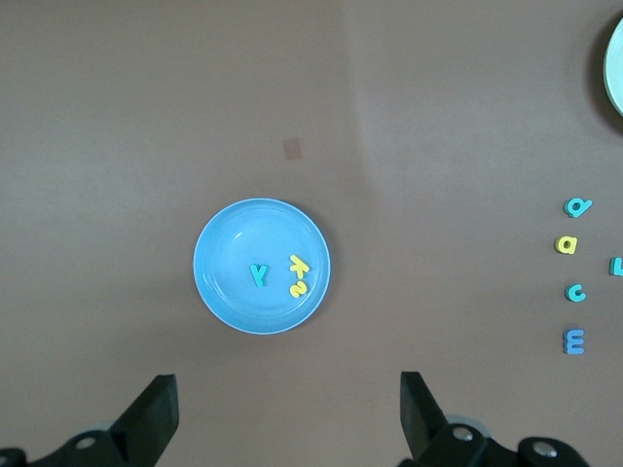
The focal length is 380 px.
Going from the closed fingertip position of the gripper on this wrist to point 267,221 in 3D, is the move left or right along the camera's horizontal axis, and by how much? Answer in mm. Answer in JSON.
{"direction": "left", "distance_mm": 59}

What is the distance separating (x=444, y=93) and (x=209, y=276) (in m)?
0.428

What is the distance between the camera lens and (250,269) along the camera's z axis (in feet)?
1.838

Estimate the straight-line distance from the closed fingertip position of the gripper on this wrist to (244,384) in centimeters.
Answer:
46.1

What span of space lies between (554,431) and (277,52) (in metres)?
0.697

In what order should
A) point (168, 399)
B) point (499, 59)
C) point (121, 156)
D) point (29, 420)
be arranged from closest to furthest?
point (168, 399)
point (499, 59)
point (121, 156)
point (29, 420)

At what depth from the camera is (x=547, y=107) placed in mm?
526

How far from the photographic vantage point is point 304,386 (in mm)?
579

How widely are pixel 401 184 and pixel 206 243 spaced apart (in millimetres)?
295

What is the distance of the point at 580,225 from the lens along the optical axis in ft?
1.765

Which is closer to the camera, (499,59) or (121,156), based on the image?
(499,59)

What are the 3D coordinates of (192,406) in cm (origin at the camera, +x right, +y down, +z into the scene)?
(-19.2, 26.5, 59.0)

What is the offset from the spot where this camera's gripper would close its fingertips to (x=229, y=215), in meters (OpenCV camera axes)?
(-0.113, -0.094, 0.382)

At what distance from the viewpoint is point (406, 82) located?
0.532 m

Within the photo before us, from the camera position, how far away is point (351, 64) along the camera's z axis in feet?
1.748

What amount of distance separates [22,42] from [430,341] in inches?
29.39

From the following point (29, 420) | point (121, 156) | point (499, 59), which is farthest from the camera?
point (29, 420)

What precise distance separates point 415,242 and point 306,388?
0.277 m

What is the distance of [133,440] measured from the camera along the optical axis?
115mm

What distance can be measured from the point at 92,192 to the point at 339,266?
0.388m

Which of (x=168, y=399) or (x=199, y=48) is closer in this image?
(x=168, y=399)

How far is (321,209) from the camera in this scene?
0.554m

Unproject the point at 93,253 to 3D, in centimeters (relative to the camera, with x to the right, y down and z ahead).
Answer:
(-33.8, 2.4, 57.5)

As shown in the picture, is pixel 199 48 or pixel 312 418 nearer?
pixel 199 48

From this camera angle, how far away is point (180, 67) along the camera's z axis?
544 mm

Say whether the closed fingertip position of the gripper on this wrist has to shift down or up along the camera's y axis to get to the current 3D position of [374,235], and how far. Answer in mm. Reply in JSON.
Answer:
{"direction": "up", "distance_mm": 65}

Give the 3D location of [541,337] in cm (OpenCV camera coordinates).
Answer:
(33.7, 14.7, 55.5)
